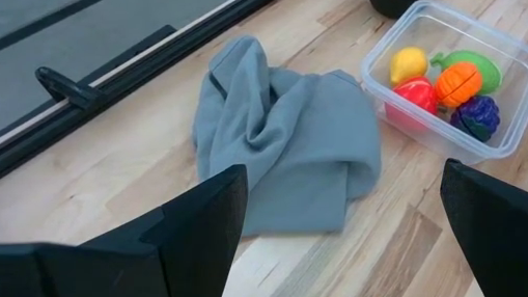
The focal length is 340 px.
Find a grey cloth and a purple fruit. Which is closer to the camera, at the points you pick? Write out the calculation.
Grey cloth: at (285, 122), depth ≈ 30.2 cm
Purple fruit: at (475, 116), depth ≈ 35.2 cm
Depths: 30.2 < 35.2
Closer: grey cloth
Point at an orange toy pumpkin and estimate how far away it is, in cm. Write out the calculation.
Position in the image: (459, 84)
Opposite edges: (438, 99), (477, 68)
Apparent span = sqrt((477 - 438)^2 + (99 - 68)^2) = 50 px
True span ≈ 5.5 cm
Depth = focal length * true span / apparent span = 340 * 5.5 / 50 = 37.4 cm
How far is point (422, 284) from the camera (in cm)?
30.4
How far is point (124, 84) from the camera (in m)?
0.381
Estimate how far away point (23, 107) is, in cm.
129.5
